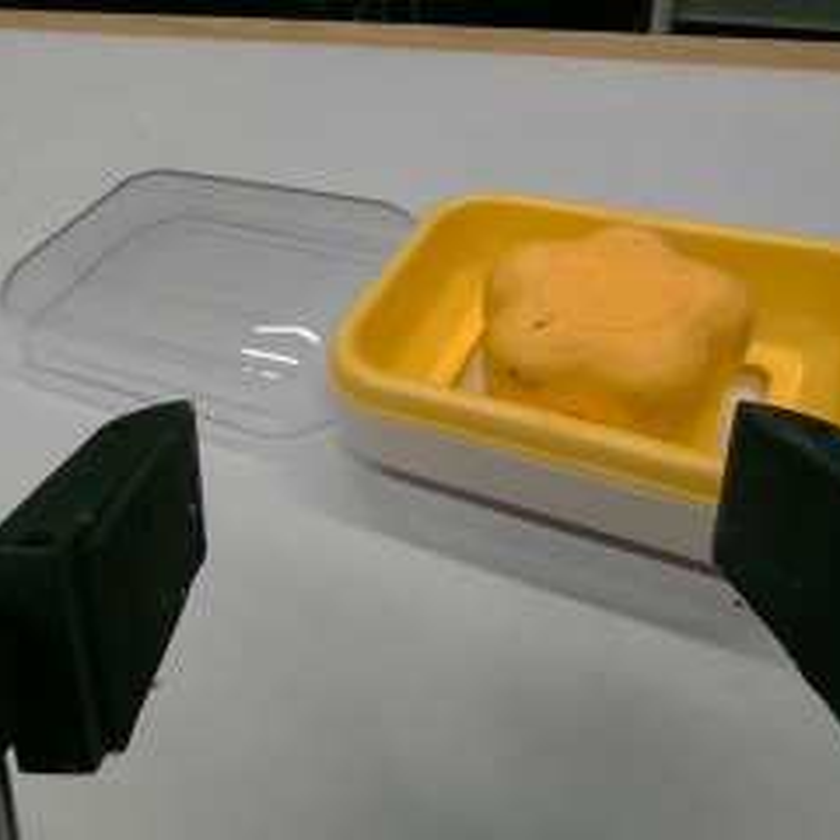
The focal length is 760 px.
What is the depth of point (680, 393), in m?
0.16
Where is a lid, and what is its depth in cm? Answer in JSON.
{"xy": [176, 302], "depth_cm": 27.0}
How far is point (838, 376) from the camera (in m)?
0.19
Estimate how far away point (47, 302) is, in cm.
27.9
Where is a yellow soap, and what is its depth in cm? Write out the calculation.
Pixel: (614, 320)
Endpoints: (488, 292), (743, 355)
Apparent size = sqrt((743 - 488)**2 + (355 - 292)**2) = 263 px
Actual size ~ 6.1 cm
Distance from the camera = focal length * actual size / apparent size = 760 * 6.1 / 263 = 17.6 cm
